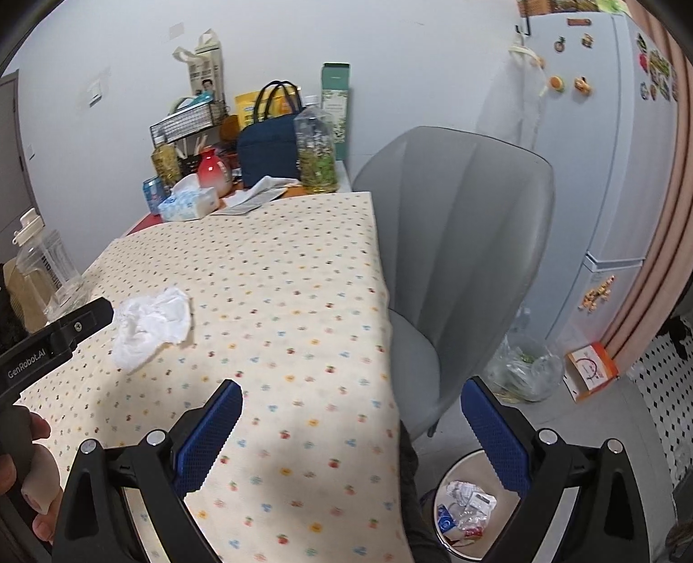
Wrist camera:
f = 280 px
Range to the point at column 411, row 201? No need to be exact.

Roughly 59 centimeters from the viewpoint.

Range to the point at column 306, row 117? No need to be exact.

Roughly 52 centimeters from the viewpoint.

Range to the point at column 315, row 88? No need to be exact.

Roughly 80 centimeters from the viewpoint.

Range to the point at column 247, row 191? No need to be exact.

Roughly 66 centimeters from the viewpoint.

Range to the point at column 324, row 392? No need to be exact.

Roughly 22 centimeters from the viewpoint.

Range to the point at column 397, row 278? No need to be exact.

Roughly 68 centimeters from the viewpoint.

